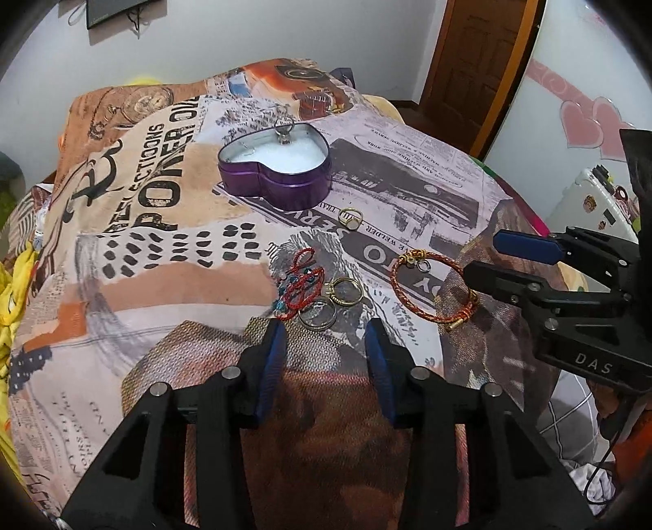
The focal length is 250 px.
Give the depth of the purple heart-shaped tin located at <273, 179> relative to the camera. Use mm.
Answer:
175 millimeters
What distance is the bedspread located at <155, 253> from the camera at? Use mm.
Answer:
144 millimeters
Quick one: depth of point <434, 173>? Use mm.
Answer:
237 millimeters
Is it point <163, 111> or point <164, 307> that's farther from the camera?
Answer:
Point <163, 111>
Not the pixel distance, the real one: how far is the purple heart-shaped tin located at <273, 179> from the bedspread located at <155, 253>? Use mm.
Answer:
101 millimeters
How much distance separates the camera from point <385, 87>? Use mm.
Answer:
1571 millimeters
